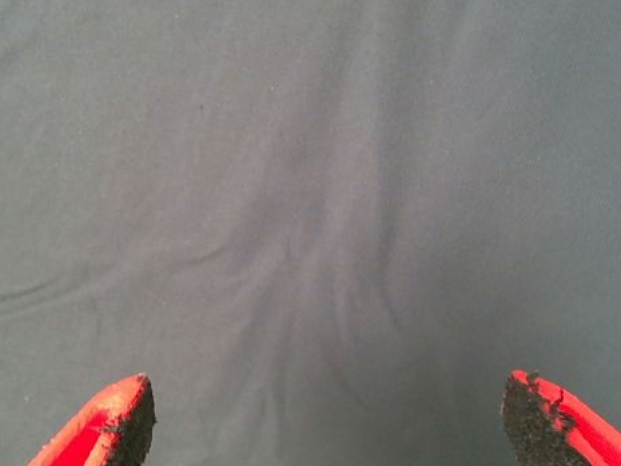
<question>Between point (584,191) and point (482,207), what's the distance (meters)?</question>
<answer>roughly 0.041 meters</answer>
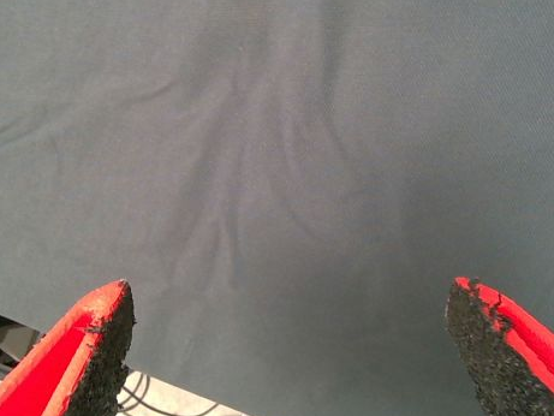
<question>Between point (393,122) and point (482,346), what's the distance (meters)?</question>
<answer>roughly 0.129 meters</answer>
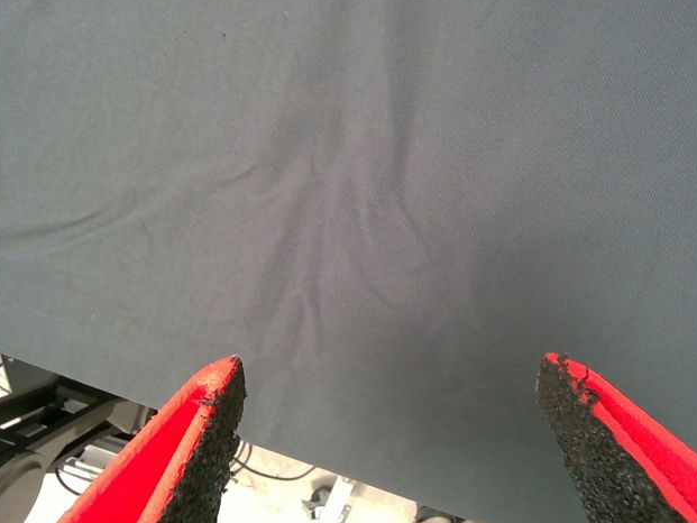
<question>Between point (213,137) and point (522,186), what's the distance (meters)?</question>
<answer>roughly 0.143 meters</answer>
